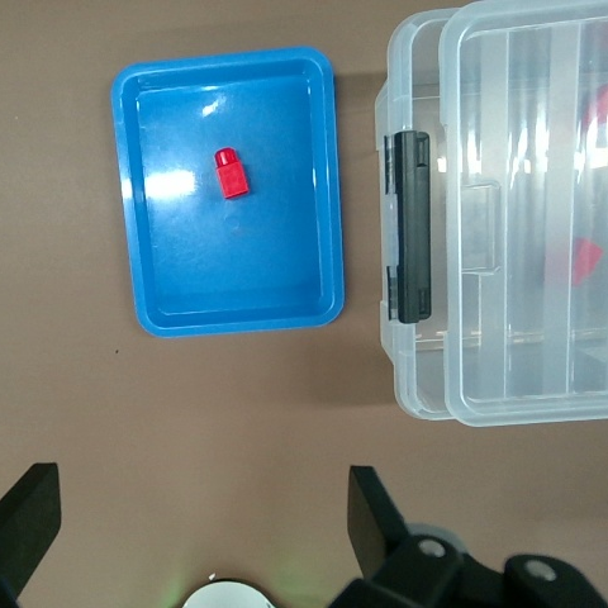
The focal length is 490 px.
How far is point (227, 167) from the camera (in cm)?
58.8
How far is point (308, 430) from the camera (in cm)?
67.5
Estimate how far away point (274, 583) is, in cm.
71.9
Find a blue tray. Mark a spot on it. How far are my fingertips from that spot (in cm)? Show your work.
Where the fingertips would meet: at (203, 495), depth ≈ 16.4 cm
Blue tray: at (248, 262), depth ≈ 63.8 cm
Ahead = object depth - fingertip depth = 63.8 - 16.4 = 47.4 cm
Right of the fingertips ≈ 2.9 cm
Down from the fingertips ≈ -12.3 cm
Distance = √(ahead² + right² + down²) = √(47.4² + 2.9² + (-12.3)²) = 49.1 cm
